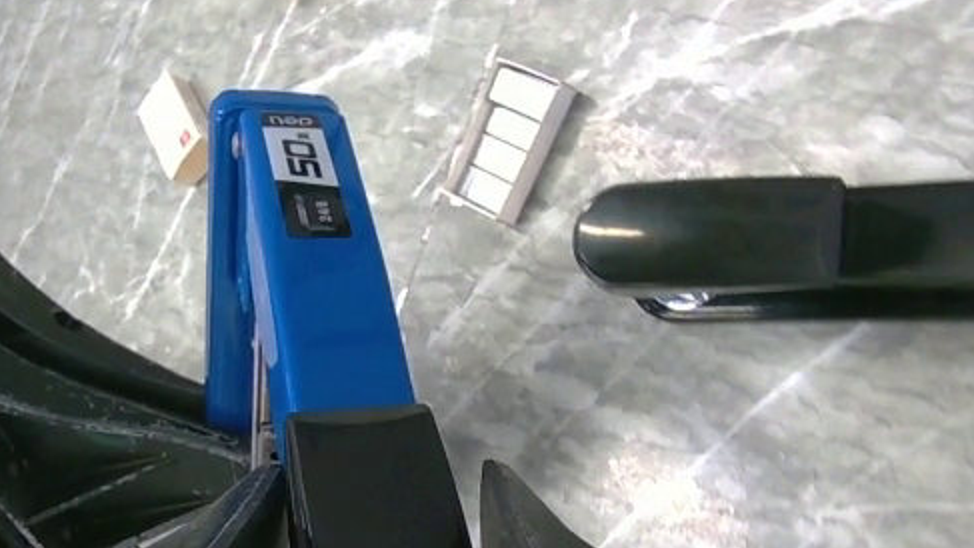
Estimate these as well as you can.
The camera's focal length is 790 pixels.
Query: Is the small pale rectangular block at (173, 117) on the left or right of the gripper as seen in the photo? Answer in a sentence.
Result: To bring the tool in line with the small pale rectangular block at (173, 117), nudge it left.
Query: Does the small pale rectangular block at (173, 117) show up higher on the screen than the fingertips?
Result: Yes.
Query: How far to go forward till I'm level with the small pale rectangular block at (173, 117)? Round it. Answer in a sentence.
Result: The approach depth from the fingertips to the small pale rectangular block at (173, 117) is about 0.29 metres.
